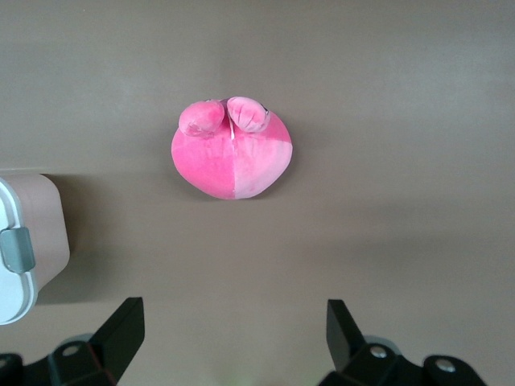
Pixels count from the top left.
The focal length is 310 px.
Reading the image from its top edge downward, does the clip come after the toy?

yes

After swapping the toy with the clip, is the toy on the right or left side of the clip, as seen by the camera?

left

If only the right half of the picture were kept, would the clip be cropped out?

yes

A caption banner slides in from one edge of the photo. From which edge, bottom or top, must it come to cover the toy before the clip?

top

